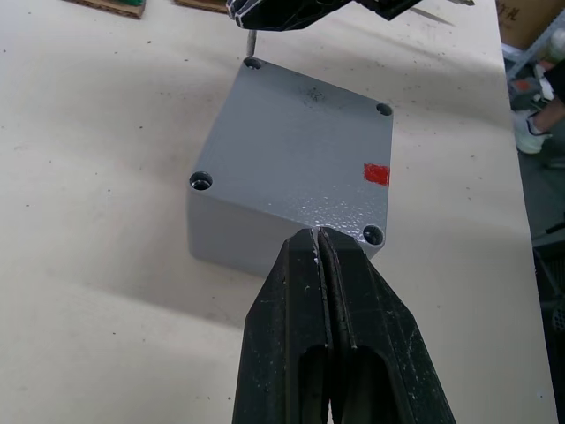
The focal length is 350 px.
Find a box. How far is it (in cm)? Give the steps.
Position in the image: (231, 242)
Opposite edges: (203, 149), (385, 213)
Span in pixels = sqrt((385 - 203)^2 + (213 - 149)^2) = 193 px
True span ≈ 6.9 cm
Depth = focal length * true span / span in pixels = 350 * 6.9 / 193 = 12.5 cm
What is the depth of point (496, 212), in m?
0.218
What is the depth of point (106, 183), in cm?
16.2
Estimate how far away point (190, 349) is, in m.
0.135
